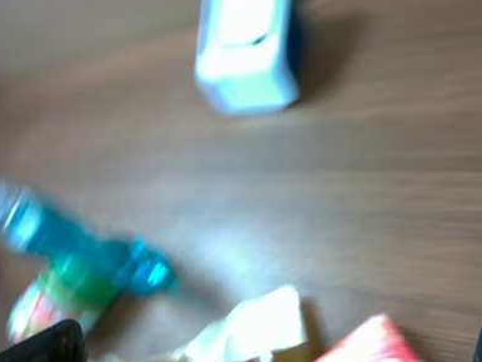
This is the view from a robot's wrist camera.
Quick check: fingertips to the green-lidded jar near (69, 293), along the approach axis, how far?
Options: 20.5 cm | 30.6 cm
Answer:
20.5 cm
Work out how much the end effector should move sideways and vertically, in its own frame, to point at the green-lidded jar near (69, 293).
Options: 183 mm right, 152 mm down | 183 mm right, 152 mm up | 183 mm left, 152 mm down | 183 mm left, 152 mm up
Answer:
183 mm left, 152 mm down
